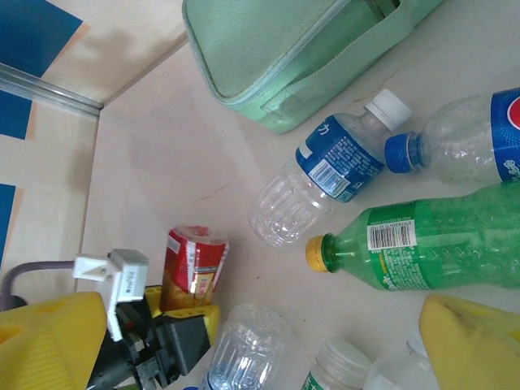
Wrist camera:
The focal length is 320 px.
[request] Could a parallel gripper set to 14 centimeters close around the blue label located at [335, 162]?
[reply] Yes
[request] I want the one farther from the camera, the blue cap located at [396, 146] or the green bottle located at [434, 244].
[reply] The blue cap
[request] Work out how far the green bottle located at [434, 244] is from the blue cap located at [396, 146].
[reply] Approx. 8.0 centimeters
